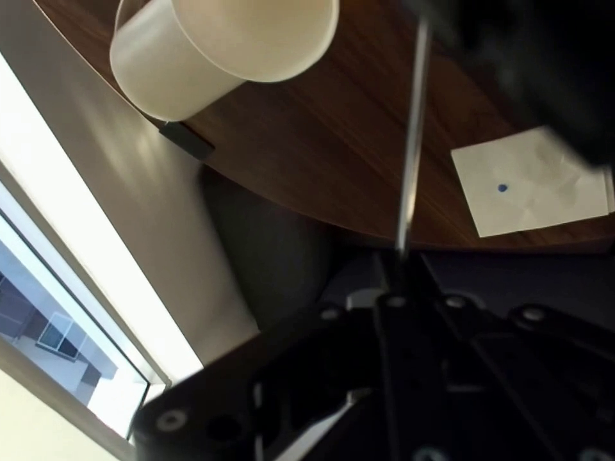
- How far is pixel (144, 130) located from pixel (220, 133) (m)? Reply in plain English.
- A straight line from pixel (144, 130) to pixel (220, 133) would be 0.626 m long.
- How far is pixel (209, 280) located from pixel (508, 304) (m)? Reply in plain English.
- A straight line from pixel (209, 280) to pixel (508, 304) would be 0.854 m long.
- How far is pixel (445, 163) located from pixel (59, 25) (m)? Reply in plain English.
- A straight line from pixel (445, 163) to pixel (59, 25) would be 0.359 m long.
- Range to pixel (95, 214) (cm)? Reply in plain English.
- Pixel (95, 214) has a depth from the camera of 89.5 cm.
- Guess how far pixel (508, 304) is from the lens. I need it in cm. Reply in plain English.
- Pixel (508, 304) appears at a camera distance of 132.4 cm.
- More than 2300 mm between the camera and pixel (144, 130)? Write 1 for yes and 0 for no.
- 0
